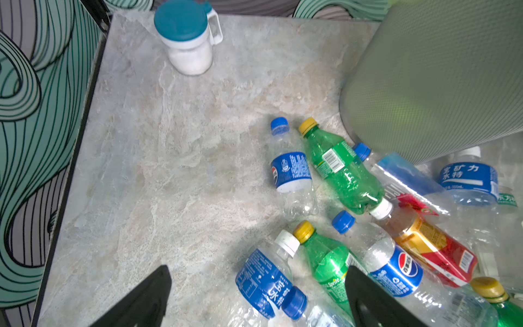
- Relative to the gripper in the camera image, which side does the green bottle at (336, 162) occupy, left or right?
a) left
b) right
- b
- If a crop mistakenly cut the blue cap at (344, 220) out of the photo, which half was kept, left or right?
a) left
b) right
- a
